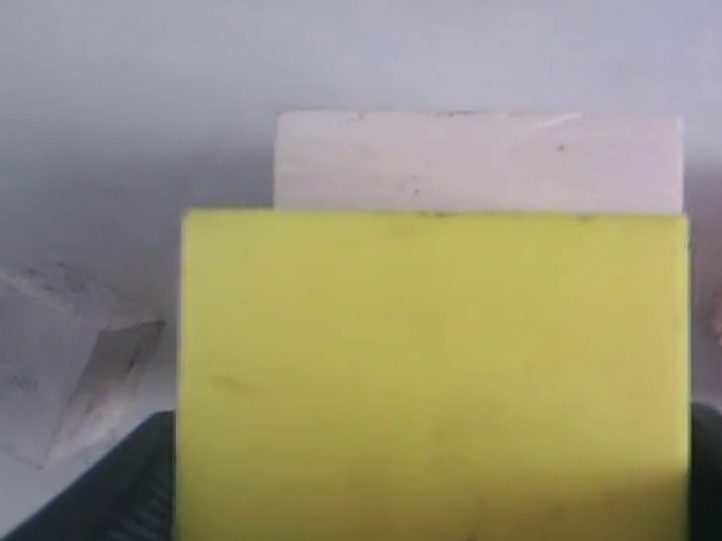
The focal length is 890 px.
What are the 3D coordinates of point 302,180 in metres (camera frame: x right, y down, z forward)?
(-0.012, -0.018, 0.180)

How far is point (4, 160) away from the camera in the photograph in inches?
11.22

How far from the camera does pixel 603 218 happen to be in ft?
0.316

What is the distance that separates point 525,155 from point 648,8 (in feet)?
0.311

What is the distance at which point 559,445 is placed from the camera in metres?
0.095

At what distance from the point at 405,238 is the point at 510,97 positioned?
0.160 meters

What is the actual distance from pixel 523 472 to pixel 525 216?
2.7 cm

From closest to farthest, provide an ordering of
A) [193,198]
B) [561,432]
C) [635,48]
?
[561,432] → [635,48] → [193,198]

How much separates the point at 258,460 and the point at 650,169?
0.101 metres

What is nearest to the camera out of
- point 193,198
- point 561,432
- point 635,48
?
point 561,432

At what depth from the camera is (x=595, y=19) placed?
0.239 meters

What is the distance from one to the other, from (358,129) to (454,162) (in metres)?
0.021

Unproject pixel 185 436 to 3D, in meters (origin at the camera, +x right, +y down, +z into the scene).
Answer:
(-0.019, 0.018, 0.098)

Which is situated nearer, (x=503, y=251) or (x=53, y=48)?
(x=503, y=251)

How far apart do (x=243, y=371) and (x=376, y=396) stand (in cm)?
1.4

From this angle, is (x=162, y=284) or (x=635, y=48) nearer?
(x=635, y=48)

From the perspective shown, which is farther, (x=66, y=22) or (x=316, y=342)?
(x=66, y=22)

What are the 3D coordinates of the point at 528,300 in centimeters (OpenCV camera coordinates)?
(1.8, 0.3, 9.6)

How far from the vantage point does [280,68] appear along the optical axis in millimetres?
262

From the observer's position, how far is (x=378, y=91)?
10.05 inches

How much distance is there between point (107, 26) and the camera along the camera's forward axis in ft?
0.898

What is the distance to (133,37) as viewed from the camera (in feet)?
0.893

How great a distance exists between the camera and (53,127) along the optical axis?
28.0 centimetres
